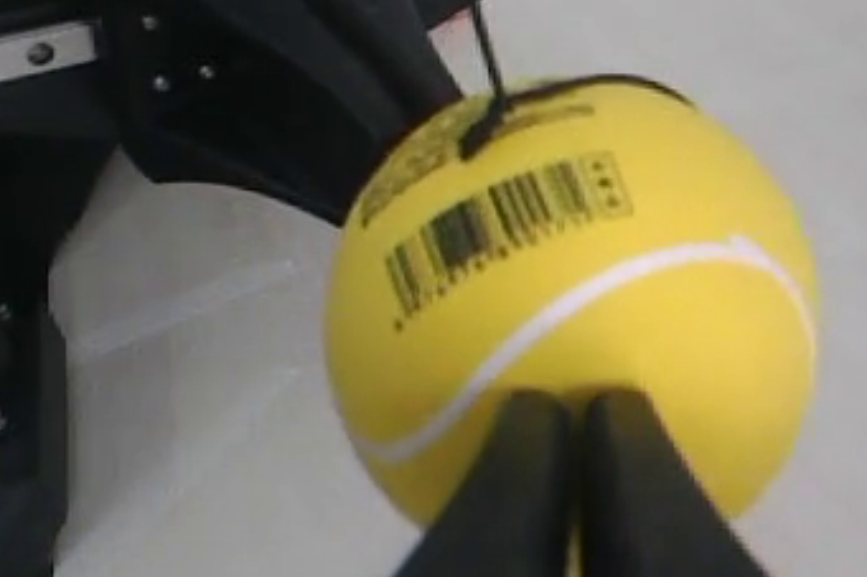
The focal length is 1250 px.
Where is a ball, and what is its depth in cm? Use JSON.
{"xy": [573, 293], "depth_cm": 11.5}
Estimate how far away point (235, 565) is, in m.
0.38
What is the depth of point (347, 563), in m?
0.37
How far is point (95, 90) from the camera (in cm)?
21.9
